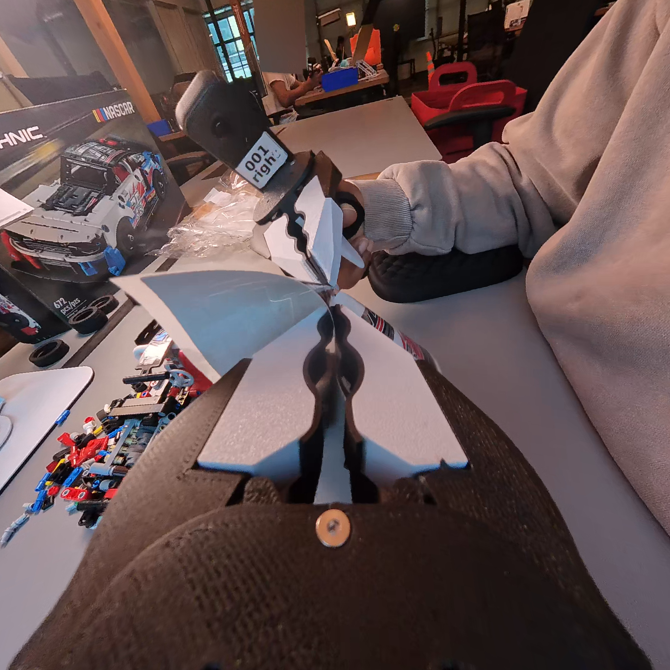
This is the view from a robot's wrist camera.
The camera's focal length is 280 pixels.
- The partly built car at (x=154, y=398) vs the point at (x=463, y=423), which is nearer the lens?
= point at (x=463, y=423)
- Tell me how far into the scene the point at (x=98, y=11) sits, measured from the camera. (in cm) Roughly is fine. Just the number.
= 273
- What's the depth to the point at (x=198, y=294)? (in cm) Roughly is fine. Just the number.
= 10
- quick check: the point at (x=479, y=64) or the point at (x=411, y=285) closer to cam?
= point at (x=411, y=285)
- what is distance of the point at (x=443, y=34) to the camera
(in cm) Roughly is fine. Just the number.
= 442
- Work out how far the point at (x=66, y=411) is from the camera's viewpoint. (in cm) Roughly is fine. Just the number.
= 32
